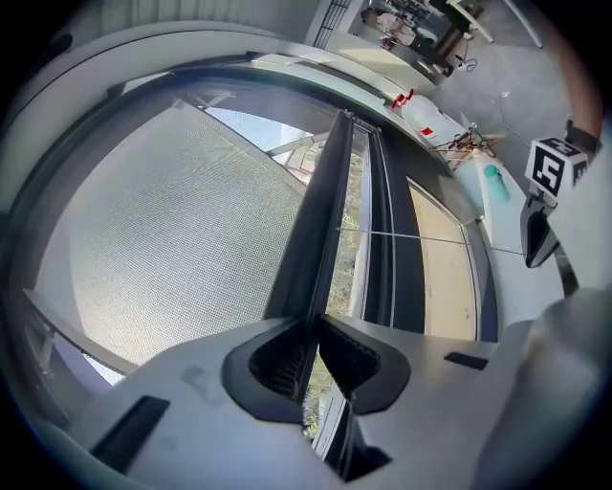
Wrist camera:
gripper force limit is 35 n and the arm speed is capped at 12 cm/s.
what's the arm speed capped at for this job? the arm speed is capped at 12 cm/s.
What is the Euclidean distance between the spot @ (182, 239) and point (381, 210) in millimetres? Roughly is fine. 462
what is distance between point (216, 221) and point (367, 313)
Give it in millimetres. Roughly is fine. 441
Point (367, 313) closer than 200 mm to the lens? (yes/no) Yes
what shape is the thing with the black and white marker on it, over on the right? it's shaped like a cube.
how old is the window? i can't tell how old the window is from a photo.
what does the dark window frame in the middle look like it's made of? dark metal or plastic
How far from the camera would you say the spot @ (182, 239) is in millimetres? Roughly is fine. 314
